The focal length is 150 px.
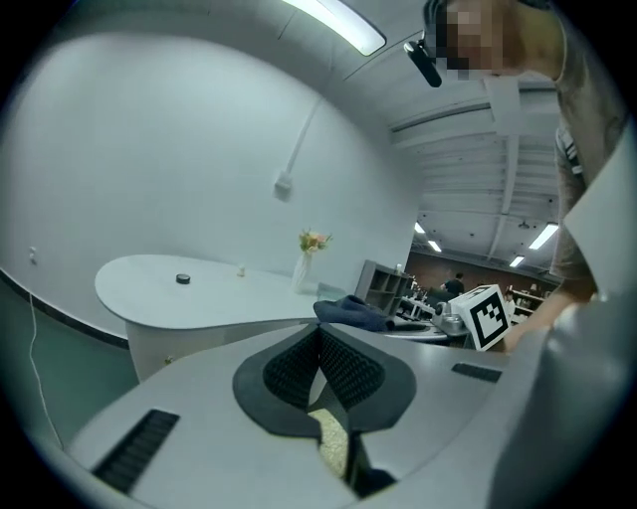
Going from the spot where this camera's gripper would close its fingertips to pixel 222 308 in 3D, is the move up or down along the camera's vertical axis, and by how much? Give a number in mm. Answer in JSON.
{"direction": "down", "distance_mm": 105}

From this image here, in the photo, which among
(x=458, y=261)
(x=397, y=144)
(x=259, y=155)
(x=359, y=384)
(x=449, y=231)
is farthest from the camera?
(x=458, y=261)

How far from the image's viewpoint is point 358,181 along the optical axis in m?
1.235

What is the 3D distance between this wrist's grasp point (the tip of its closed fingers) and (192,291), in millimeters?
496

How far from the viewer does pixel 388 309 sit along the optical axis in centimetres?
179.4

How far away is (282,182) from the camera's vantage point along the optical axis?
854 mm

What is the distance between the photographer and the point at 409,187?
1.787 metres

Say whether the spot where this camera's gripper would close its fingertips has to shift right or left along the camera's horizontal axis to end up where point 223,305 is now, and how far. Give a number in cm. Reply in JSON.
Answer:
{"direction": "left", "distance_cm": 29.1}

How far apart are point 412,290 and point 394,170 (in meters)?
3.399

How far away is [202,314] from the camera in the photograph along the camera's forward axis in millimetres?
313

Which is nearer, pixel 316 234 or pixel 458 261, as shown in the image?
pixel 316 234

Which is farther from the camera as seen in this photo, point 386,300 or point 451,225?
point 451,225

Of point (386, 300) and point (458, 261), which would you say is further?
point (458, 261)

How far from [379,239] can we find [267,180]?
1.238 meters

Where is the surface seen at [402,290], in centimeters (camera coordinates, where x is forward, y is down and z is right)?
(189.6, 51.3, 117.0)

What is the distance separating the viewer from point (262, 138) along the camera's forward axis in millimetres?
757

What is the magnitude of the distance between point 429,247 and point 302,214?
5877mm

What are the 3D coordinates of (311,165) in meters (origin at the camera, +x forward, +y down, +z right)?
(0.969, -0.622, -0.049)

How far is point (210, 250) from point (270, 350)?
2.896 ft

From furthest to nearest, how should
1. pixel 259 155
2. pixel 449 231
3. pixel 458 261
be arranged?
pixel 458 261 > pixel 449 231 > pixel 259 155

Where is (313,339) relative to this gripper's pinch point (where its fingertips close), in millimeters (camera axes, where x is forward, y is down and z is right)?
(-13, 7, -11)

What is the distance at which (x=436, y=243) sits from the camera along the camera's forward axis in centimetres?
460.4

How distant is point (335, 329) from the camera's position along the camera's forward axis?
0.099 m

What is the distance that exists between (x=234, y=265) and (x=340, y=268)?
2.779 feet

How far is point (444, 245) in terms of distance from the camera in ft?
15.362

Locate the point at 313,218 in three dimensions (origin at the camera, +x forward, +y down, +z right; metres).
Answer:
(1.060, -0.256, -0.035)

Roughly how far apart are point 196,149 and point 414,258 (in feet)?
22.578
